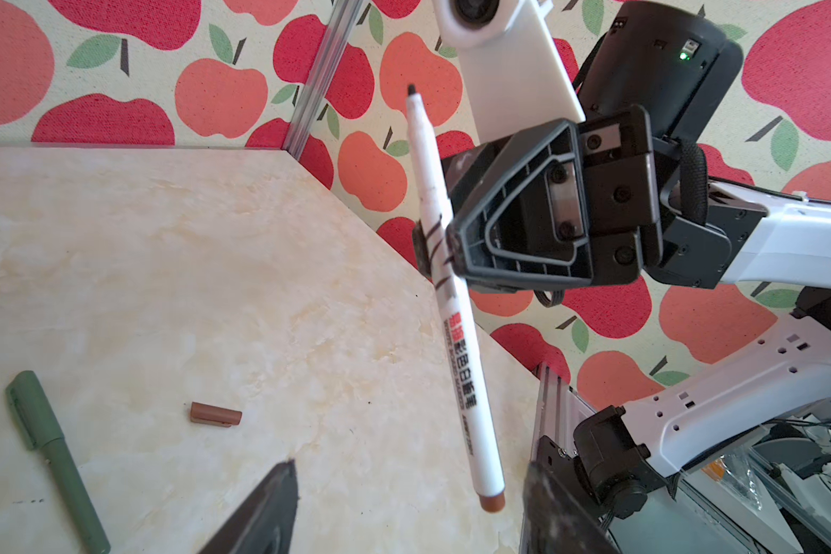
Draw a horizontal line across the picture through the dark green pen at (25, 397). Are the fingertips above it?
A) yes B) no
B
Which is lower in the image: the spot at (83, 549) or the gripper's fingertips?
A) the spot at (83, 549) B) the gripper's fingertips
A
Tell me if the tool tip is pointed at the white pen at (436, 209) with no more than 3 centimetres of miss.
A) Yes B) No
B
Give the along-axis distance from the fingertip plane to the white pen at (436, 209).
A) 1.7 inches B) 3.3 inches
A
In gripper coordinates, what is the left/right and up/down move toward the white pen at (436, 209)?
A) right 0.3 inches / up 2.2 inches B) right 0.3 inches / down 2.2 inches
A
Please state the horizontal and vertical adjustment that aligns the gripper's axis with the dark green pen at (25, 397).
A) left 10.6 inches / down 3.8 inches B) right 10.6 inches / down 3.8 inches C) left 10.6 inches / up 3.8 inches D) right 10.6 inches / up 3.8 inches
A
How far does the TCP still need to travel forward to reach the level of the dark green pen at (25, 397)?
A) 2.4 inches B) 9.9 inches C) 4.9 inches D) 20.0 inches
C
